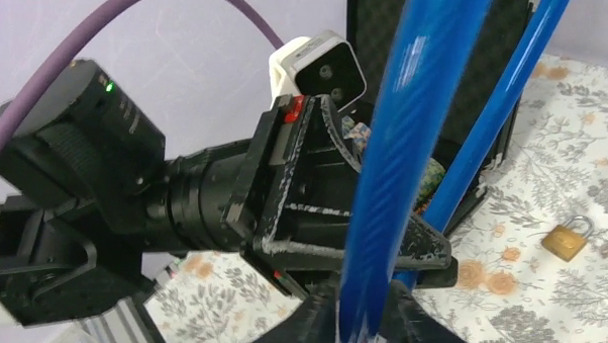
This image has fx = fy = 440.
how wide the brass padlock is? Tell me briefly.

Something like 3.4 cm.

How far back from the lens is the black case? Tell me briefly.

Depth: 63.7 cm.

